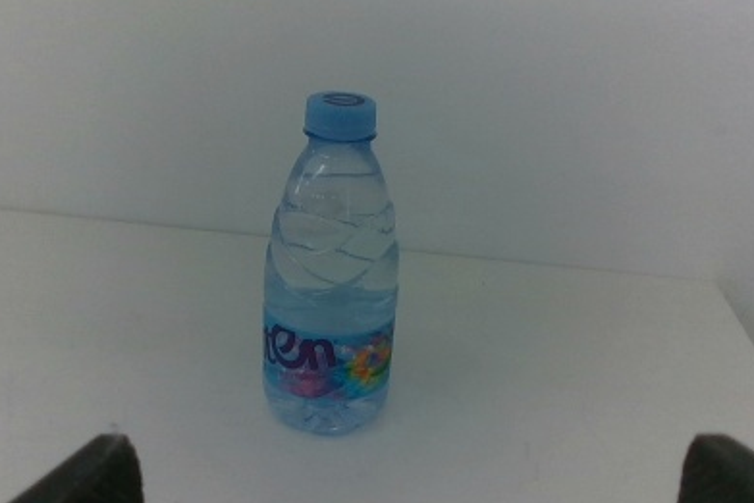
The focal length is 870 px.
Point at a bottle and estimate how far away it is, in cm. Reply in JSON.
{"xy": [332, 251], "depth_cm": 39.7}
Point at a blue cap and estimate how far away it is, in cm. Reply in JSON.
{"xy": [340, 112], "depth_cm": 37.9}
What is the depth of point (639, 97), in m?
0.61
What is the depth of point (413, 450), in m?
0.44
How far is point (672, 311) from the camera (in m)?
0.62
